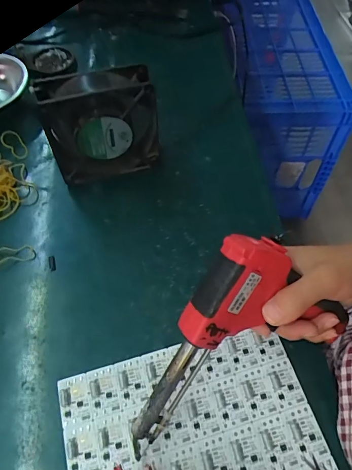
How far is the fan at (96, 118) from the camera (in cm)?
43.2
